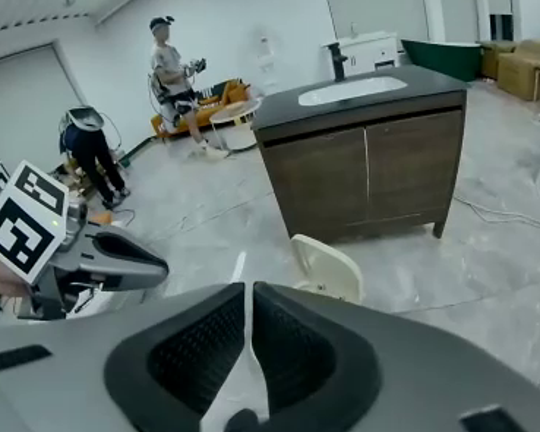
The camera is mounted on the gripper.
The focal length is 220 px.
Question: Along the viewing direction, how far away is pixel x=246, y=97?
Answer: 3.14 meters

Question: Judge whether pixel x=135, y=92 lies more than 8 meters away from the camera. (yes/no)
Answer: no

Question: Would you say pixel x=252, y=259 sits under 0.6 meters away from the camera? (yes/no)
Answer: no

